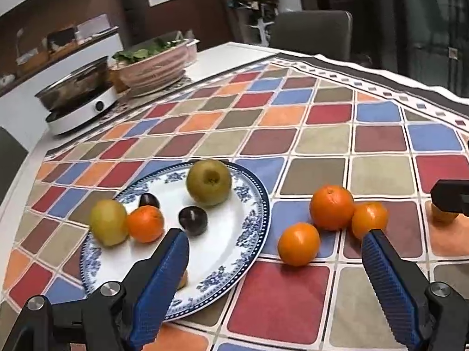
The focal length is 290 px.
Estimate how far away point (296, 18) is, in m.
0.835
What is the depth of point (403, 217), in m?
0.234
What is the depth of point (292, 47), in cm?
84.1
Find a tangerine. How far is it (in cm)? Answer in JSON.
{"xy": [371, 215], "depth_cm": 21.4}
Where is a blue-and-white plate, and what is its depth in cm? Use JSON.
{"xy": [222, 254], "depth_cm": 23.5}
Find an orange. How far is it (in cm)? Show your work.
Position in the image: (330, 206)
Endpoints: (309, 208), (354, 208)
Span in the image = 354 - 309 = 45 px
Real span ~ 3.8 cm
Depth = focal length * real span / span in the image = 290 * 3.8 / 45 = 24.5 cm
